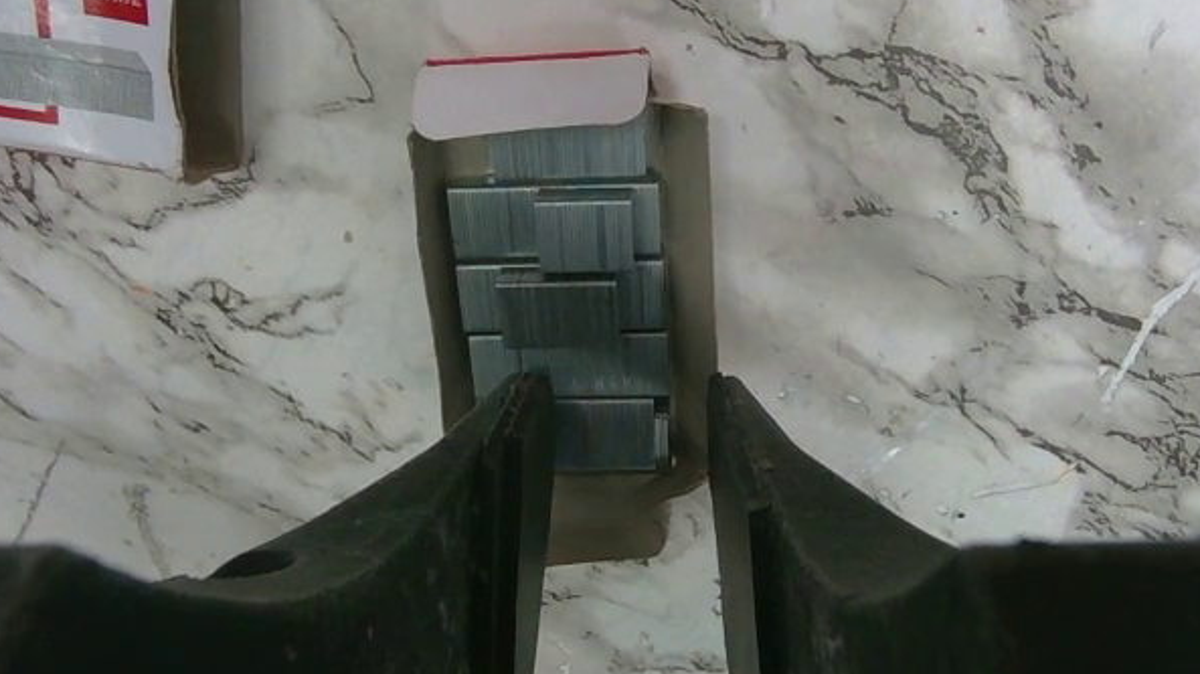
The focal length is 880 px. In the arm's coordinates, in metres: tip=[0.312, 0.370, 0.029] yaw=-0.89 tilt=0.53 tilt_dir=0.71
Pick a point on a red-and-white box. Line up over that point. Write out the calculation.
Red-and-white box: pixel (19, 21)
Going straight down, the gripper lands at: (629, 383)
Gap right in the image ≈ -0.085 m
Gap up in the image ≈ 0.062 m
Image right, in the arm's axes = (cos(yaw), sin(yaw)) = (cos(-0.89), sin(-0.89)) = (0.629, -0.777)
Image up, in the arm's axes = (-sin(yaw), cos(yaw)) = (0.777, 0.629)
Move = gap right × image right + gap up × image up = -0.085 × (0.629, -0.777) + 0.062 × (0.777, 0.629) = (-0.005, 0.105) m
Goal = tip + move = (0.312, 0.370) + (-0.005, 0.105) = (0.307, 0.475) m
Distance to move = √((-0.005)² + 0.105²) = 0.105 m
Already lined up (within 0.02 m)? 0.105 ≥ 0.02, so no
